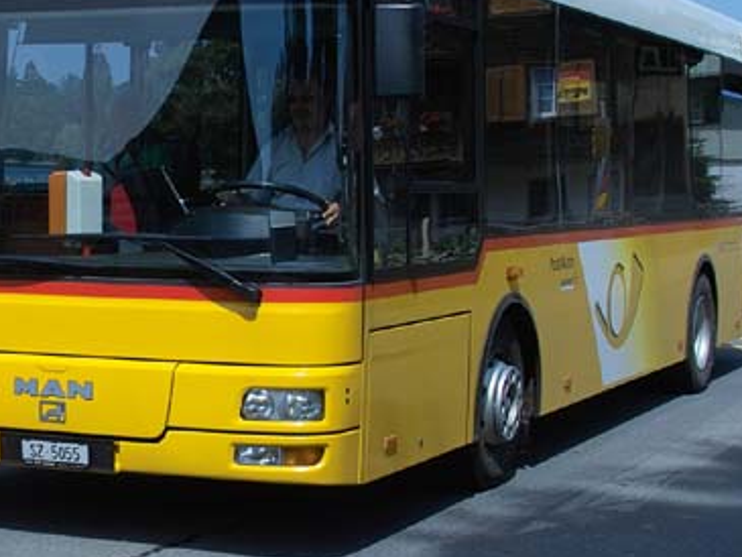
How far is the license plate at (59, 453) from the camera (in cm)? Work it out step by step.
Edges: (20, 451), (90, 456)
Real size ≈ 27.3 cm
Apparent size = √((90 − 20)² + (456 − 451)²) = 70 px
Focal length ≈ 1810 px
Depth = focal length × real size ÷ apparent size = 1810 × 27.3 ÷ 70 = 705.9 cm
